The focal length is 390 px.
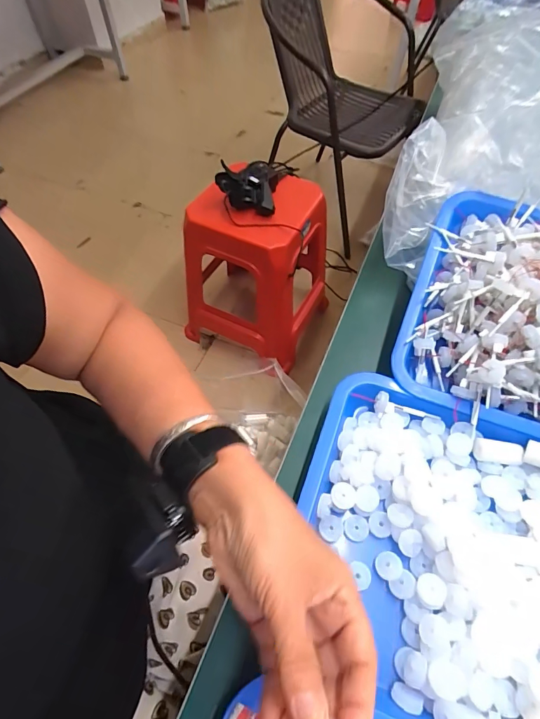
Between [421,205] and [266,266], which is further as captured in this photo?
[266,266]

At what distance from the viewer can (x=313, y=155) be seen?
197.5cm

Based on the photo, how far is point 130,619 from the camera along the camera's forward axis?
14.23 inches

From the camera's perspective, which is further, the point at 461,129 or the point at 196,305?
the point at 196,305

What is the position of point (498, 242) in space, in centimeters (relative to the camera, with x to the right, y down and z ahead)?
(23.3, -11.9, 39.8)

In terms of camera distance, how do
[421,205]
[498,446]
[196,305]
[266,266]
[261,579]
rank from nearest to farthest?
[261,579], [498,446], [421,205], [266,266], [196,305]

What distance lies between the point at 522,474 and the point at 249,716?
28.7 centimetres

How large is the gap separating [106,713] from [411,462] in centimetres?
34.3

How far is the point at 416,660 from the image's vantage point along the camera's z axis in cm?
27.1

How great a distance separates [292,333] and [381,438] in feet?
2.661

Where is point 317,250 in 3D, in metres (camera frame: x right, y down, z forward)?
(0.152, -0.351, 1.254)

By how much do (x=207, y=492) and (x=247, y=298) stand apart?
49.40 inches

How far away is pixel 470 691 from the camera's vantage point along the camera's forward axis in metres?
0.261

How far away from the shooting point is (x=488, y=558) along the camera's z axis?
304 millimetres

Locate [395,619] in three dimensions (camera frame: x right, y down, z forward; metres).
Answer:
(0.098, 0.202, 0.303)

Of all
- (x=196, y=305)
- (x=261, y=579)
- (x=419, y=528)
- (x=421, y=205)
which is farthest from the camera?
(x=196, y=305)

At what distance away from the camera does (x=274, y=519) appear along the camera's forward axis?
0.234 m

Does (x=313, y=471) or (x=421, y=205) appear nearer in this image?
(x=313, y=471)

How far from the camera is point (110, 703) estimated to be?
0.343m

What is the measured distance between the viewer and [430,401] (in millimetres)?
371

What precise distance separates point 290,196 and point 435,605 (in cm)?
104.0

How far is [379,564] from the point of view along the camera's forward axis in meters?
0.316

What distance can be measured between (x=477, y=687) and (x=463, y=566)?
0.238 ft
